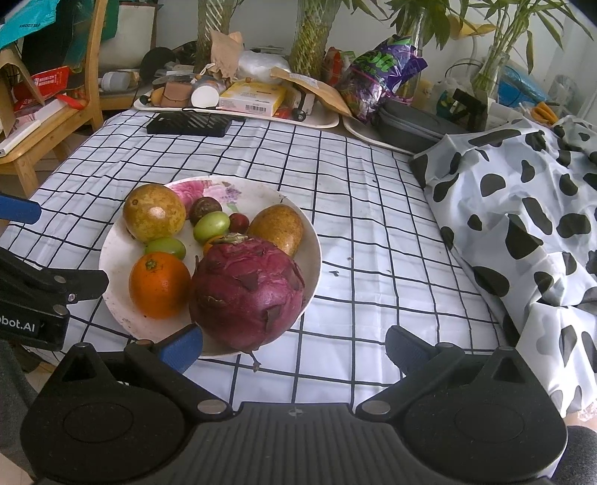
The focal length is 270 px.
The distance from the camera to pixel (318,294) is 25.7cm.
Pixel (384,78) appears at a camera distance of 43.5cm.
The direct distance between pixel (449,357) and pixel (384,78) works out to 53.7cm.
